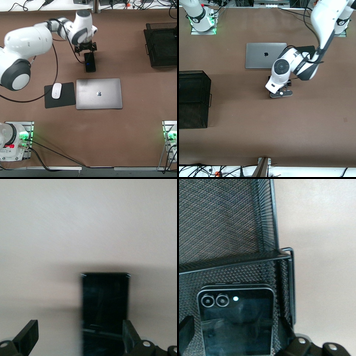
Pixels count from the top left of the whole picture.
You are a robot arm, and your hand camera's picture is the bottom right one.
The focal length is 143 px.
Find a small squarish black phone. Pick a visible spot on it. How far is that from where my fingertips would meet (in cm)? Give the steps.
Where the fingertips would meet: pixel (237, 320), depth ≈ 16.4 cm
Small squarish black phone: pixel (235, 321), depth ≈ 13.6 cm
Ahead = object depth − fingertip depth = 13.6 − 16.4 = -2.8 cm
Right of the fingertips ≈ 0.0 cm
Down from the fingertips ≈ -0.9 cm
Distance = √(ahead² + right² + down²) = √((-2.8)² + 0.0² + (-0.9)²) = 2.9 cm
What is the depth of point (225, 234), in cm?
25.0
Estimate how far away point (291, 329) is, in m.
0.12
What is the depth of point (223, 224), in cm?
24.4
